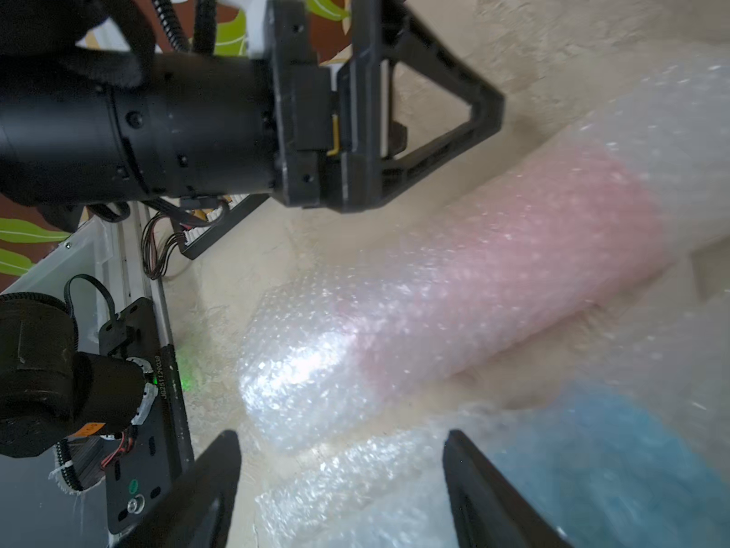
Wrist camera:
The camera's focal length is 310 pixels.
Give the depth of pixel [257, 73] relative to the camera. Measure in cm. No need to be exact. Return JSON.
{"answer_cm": 12}
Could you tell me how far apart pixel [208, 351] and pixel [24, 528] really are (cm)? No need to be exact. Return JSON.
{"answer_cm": 24}
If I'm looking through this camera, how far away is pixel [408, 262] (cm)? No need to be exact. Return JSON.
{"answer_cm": 18}
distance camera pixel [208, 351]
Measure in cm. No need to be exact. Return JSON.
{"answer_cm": 29}
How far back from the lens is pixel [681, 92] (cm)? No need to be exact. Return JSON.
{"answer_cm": 17}
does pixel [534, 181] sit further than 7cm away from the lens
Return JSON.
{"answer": true}
